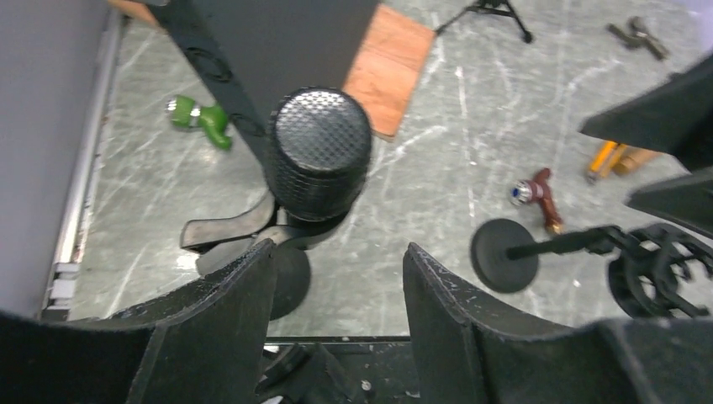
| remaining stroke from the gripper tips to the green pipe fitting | 11.5 inches |
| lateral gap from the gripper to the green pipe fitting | 8.0 inches to the left |
